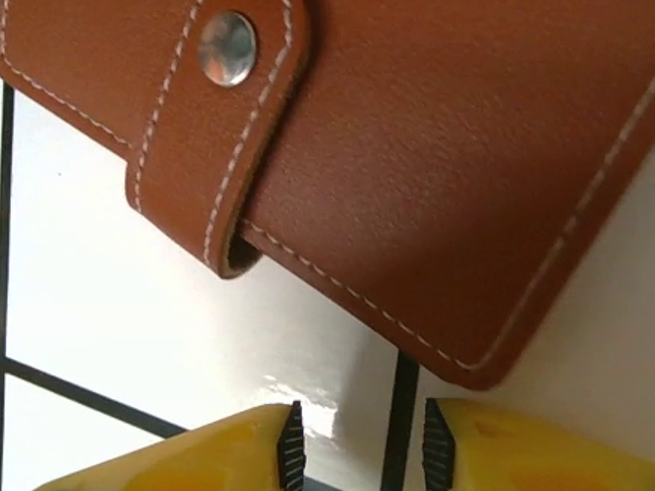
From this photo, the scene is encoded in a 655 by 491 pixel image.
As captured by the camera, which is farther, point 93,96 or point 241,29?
point 93,96

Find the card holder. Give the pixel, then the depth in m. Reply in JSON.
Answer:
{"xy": [398, 72], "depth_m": 0.073}

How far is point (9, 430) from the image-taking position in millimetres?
146

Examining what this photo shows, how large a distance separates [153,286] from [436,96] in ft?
0.24

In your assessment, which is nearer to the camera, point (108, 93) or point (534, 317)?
point (534, 317)

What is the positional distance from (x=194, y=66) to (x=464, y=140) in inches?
1.49

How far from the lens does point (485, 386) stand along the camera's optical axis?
0.08m

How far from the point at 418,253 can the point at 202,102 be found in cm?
3.6

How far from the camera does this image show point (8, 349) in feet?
0.47

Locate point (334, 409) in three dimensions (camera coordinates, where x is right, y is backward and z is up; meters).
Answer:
(0.001, -0.103, -0.028)

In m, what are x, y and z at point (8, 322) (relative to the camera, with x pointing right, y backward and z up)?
(-0.074, -0.142, -0.018)

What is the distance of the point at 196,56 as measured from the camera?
0.263ft

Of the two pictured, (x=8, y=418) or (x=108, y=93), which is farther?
(x=8, y=418)

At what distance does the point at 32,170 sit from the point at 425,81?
0.321 ft

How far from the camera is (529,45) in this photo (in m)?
0.07

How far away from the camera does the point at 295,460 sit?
96 millimetres

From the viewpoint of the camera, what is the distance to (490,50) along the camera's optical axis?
68 mm

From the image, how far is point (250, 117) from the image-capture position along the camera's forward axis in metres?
0.08
